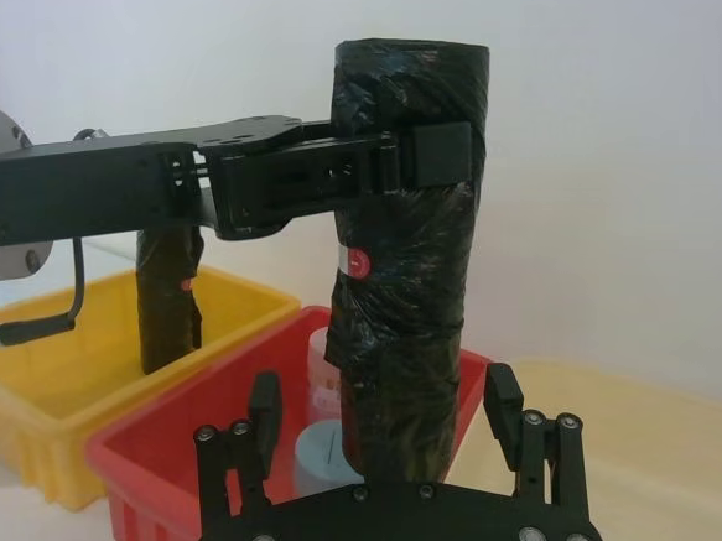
Could you estimate how far the surface at (436, 495) is from the camera, in cm? Number only. 11.0
Could you estimate how far the surface at (346, 285) is from the camera, in cm? Number only. 16.9
Could you estimate how far the surface at (534, 513) is from the camera, in cm? Number only. 10.4
Could you estimate how far the surface at (320, 529) is from the camera, in cm? Number only. 10.3
Could you estimate how far the surface at (287, 357) is from the camera, in cm? Number only. 42.3
Could you estimate how far the surface at (664, 253) is from the camera, in cm? Number only. 40.8
Let me know the depth of the surface at (224, 540). Answer in cm. Number only. 10.2
